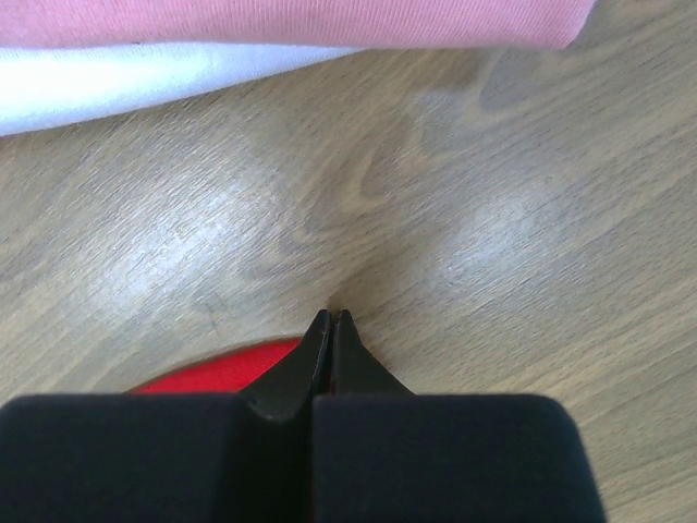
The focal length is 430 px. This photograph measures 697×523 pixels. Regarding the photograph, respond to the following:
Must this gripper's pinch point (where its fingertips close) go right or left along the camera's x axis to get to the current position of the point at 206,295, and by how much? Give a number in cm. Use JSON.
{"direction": "left", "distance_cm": 4.5}

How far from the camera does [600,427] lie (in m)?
0.165

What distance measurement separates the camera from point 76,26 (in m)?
0.071

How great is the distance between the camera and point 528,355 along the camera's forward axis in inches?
6.14

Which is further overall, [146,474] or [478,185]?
[478,185]

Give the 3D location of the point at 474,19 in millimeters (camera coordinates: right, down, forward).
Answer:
(20, -41, 70)

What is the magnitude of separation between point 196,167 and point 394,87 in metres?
0.067

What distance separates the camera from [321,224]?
0.466 ft

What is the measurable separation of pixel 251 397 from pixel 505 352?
0.108 m

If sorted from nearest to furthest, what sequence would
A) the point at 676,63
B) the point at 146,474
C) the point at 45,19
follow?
the point at 146,474 → the point at 45,19 → the point at 676,63

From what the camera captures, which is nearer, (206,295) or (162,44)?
(162,44)

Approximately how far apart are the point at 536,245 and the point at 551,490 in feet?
0.410

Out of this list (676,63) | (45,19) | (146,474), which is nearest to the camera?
(146,474)

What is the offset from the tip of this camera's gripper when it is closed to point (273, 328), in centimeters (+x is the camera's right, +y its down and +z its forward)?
(-2.2, 0.4, 0.5)

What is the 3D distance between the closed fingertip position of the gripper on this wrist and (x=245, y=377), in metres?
0.040

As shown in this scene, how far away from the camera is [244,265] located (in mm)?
147

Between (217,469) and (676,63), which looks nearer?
(217,469)

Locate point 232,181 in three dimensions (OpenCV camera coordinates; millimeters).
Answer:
(-38, -27, 138)

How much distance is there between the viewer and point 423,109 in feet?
0.426

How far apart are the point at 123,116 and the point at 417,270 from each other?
0.349 feet

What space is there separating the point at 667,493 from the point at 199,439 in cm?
21.7

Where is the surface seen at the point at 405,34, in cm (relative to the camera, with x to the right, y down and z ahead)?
(0.9, -3.9, 7.2)

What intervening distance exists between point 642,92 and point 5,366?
24.0cm

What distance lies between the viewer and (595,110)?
0.129 metres

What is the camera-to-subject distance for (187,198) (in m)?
0.140

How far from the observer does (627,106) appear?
128mm

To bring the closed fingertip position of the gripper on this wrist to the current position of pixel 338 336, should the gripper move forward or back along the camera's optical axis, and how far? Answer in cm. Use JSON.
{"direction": "back", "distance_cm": 3.0}
